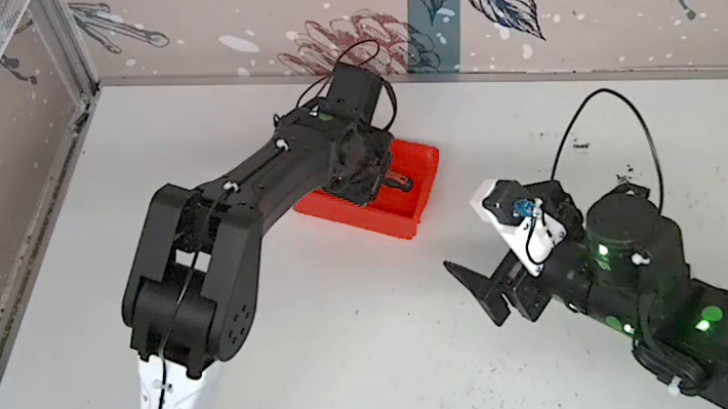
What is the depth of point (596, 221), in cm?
59.3
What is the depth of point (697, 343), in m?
0.571
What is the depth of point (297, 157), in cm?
71.4
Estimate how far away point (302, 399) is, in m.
0.891
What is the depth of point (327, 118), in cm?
80.2
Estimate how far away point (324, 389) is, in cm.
91.0
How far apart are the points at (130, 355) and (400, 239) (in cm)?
48.3
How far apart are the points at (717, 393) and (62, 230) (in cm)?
87.7
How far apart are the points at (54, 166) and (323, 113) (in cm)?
58.2
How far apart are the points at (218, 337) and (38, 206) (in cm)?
69.8
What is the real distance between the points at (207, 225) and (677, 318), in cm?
38.5
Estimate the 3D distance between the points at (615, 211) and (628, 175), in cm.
53.2
